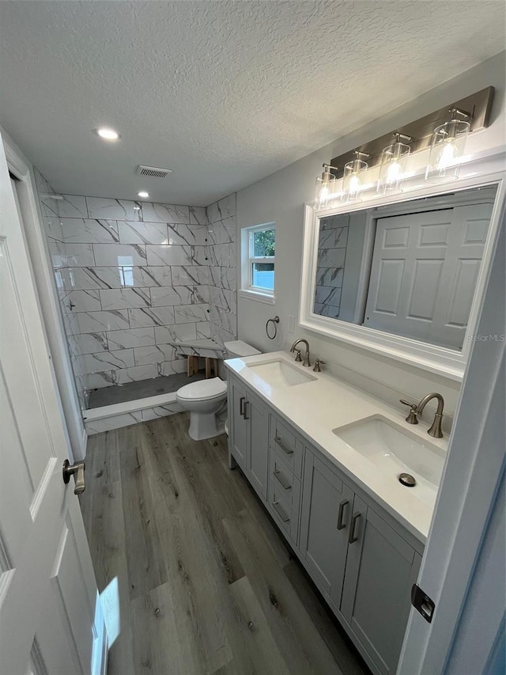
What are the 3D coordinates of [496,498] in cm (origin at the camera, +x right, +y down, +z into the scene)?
(36, 24, 40)

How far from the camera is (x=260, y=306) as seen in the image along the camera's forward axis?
244cm

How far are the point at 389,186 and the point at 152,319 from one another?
117 inches

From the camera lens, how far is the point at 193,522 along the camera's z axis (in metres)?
1.71

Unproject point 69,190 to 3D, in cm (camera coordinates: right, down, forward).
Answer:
(-179, -144, 261)

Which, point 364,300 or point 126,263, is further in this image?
point 126,263

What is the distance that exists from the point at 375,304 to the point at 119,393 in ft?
9.64

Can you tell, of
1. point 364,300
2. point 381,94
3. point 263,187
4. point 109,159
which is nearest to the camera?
point 381,94

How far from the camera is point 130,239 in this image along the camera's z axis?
3.14 metres

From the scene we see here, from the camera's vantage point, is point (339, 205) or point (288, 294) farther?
point (288, 294)

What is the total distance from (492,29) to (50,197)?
117 inches

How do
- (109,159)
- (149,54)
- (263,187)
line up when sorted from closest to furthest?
(149,54) → (109,159) → (263,187)

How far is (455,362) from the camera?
42.7 inches

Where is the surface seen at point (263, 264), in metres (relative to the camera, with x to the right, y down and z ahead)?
(0.10, -0.69, 2.53)

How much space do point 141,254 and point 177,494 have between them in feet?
8.62

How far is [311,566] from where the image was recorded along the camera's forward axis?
1.28m

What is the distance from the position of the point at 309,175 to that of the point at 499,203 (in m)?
1.09

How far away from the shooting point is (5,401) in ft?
1.82

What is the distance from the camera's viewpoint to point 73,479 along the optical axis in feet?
3.05

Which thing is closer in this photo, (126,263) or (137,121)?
(137,121)

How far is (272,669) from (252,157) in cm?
263

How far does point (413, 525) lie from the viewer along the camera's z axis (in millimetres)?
764

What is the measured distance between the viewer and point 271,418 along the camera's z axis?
4.85ft
